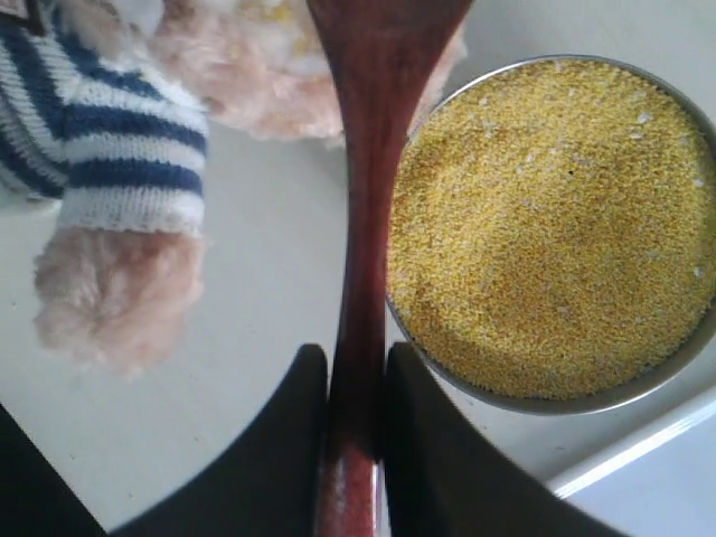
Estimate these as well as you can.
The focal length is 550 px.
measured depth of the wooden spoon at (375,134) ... 10 cm
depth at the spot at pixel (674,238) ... 23 cm
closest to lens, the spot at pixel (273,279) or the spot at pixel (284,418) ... the spot at pixel (284,418)
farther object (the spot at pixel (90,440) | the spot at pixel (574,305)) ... the spot at pixel (90,440)
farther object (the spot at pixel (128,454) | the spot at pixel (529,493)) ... the spot at pixel (128,454)
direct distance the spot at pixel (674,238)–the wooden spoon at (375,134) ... 18 cm
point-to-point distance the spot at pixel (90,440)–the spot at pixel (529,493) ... 33 cm
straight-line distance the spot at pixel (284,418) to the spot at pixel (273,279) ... 23 cm
